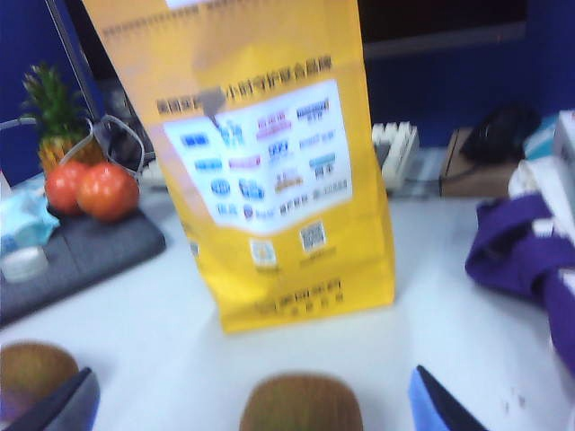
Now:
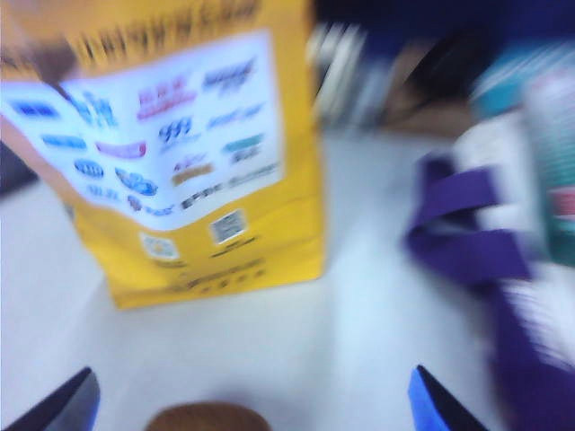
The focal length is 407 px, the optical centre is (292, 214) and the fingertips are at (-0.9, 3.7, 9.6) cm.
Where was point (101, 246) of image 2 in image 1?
[216, 275]
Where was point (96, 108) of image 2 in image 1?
[233, 131]
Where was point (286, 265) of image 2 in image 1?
[361, 288]
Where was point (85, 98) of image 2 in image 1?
[227, 124]
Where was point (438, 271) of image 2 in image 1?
[501, 287]
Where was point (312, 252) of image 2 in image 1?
[383, 276]
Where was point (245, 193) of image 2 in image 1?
[324, 205]
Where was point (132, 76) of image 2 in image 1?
[255, 109]
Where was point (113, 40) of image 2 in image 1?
[246, 87]
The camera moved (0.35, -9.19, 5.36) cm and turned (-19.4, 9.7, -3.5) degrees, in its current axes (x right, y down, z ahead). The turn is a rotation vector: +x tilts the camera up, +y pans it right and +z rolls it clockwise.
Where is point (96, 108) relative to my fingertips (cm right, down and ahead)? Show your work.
Match in image 1: (233, 131)
Lens distortion: small
Corrected for the turn = (233, 131) rotated by (19.4, -9.7, 3.5) degrees = (156, -45)
Parallax in y = -45 - 108 = -153 px
Pixels from centre = -45 - 214 = -259 px
Depth = (focal length * move down - pixels from centre * move ahead) / parallax = (407 * (-9.19) - (-259) * 5.36) / (-153) = (-3740.33 - (-1388.24)) / (-153) = -2352.09 / (-153) = 15.4 cm
Right of the camera = (x - centre x) * depth / focal length = (96 - 292) * 15.4 / 407 = -7.4 cm
Down from the camera = (y - centre y) * depth / focal length = (108 - 214) * 15.4 / 407 = -4.0 cm
From the fingertips = (right, down, depth) - fingertips = (-7.4, -4.0, 15.4) - (-0.9, 3.7, 9.6) = (-6.5, -7.7, 5.8) cm
Between the fingers? no
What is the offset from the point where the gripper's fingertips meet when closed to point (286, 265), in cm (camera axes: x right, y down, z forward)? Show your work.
Match in image 1: (361, 288)
Lens distortion: small
Corrected for the turn = (361, 288) rotated by (19.4, -9.7, 3.5) degrees = (290, 150)
Parallax in y = 150 - 265 = -115 px
Pixels from centre = 150 - 214 = -64 px
Depth = (focal length * move down - pixels from centre * move ahead) / parallax = (407 * (-9.19) - (-64) * 5.36) / (-115) = (-3740.33 - (-343.04)) / (-115) = -3397.29 / (-115) = 29.5 cm
Right of the camera = (x - centre x) * depth / focal length = (286 - 292) * 29.5 / 407 = -0.4 cm
Down from the camera = (y - centre y) * depth / focal length = (265 - 214) * 29.5 / 407 = 3.7 cm
From the fingertips = (right, down, depth) - fingertips = (-0.4, 3.7, 29.5) - (-0.9, 3.7, 9.6) = (0.5, 0.0, 19.9) cm
Between the fingers? no
